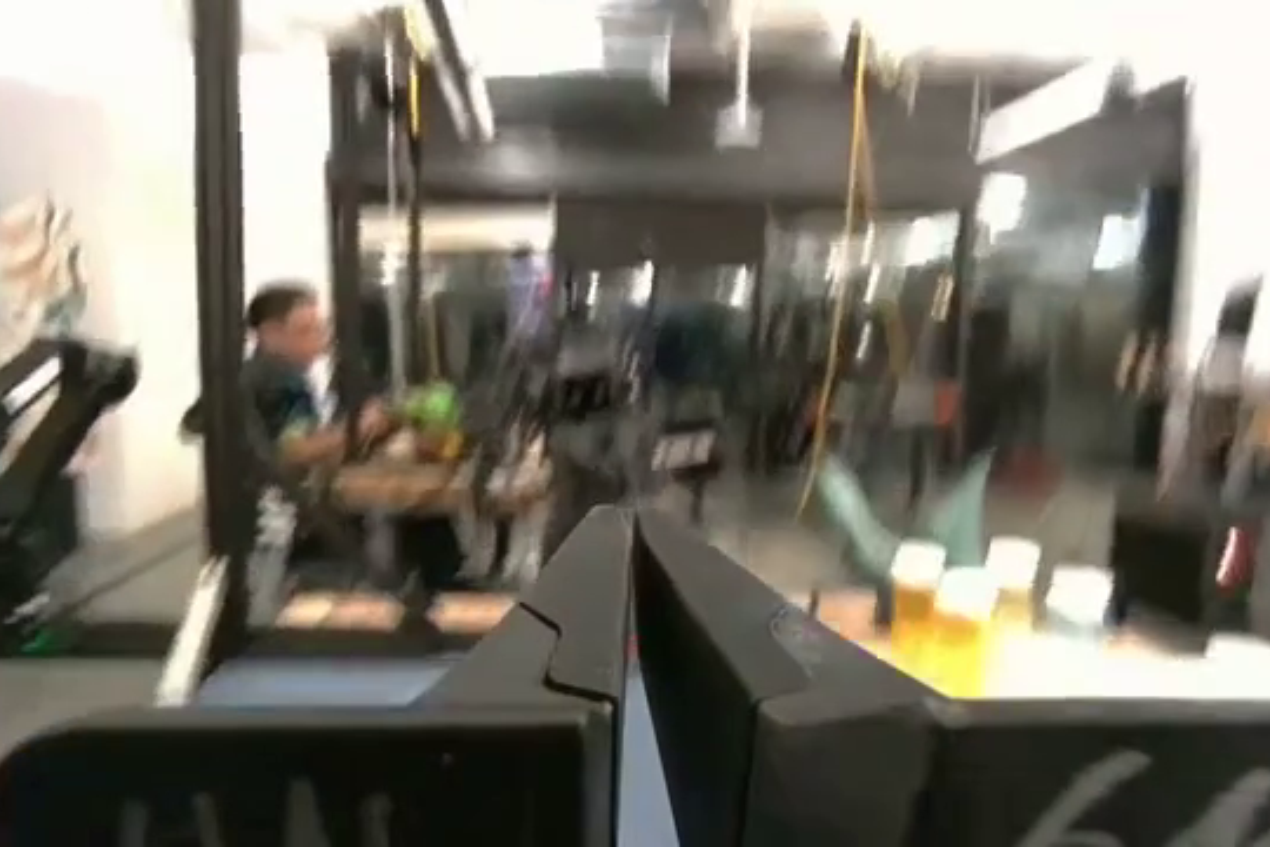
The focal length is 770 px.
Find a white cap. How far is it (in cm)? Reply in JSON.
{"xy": [970, 589], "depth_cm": 39.1}
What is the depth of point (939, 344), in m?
3.961
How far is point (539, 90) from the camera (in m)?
3.461
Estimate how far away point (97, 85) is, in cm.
290.6
